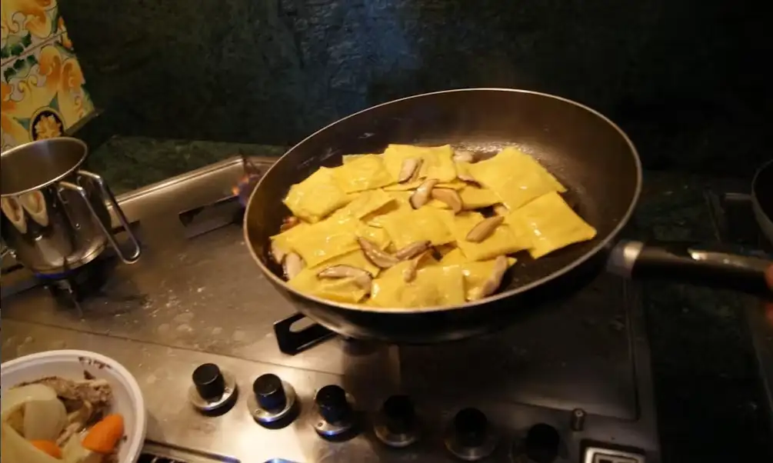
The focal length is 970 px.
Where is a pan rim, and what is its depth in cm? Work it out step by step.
Location: (481, 301)
Edge pixels: (252, 254), (641, 180)
Apparent size = √((641 − 252)² + (254 − 180)²) = 396 px
Real size ≈ 25.8 cm
Distance = focal length × real size ÷ apparent size = 970 × 25.8 ÷ 396 = 63.2 cm
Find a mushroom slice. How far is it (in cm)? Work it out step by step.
Location: (348, 274)
Edge pixels: (322, 270), (372, 280)
Apparent size = √((372 − 322)² + (280 − 270)²) = 51 px
Real size ≈ 3.7 cm
Distance = focal length × real size ÷ apparent size = 970 × 3.7 ÷ 51 = 70.4 cm
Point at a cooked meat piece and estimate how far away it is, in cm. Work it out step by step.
Location: (79, 390)
Edge pixels: (20, 384), (112, 395)
Apparent size = √((112 − 20)² + (395 − 384)²) = 93 px
Real size ≈ 6.6 cm
Distance = focal length × real size ÷ apparent size = 970 × 6.6 ÷ 93 = 68.8 cm
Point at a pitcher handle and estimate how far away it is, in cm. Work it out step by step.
Location: (99, 219)
Edge pixels: (78, 171), (136, 261)
Apparent size = √((136 − 78)² + (261 − 171)²) = 107 px
Real size ≈ 9.1 cm
Distance = focal length × real size ÷ apparent size = 970 × 9.1 ÷ 107 = 82.5 cm
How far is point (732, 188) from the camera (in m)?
0.887
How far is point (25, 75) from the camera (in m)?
0.942
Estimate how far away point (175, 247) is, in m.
0.902
